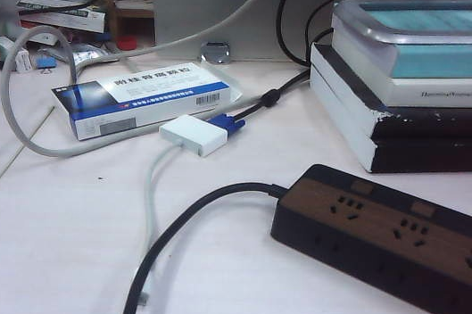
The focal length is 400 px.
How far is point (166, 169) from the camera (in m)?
0.38
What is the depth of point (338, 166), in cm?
38.2
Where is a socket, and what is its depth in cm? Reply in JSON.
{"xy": [405, 244], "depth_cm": 25.4}
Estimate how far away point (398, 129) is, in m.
0.36
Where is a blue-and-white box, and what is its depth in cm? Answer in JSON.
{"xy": [128, 102], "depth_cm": 44.1}
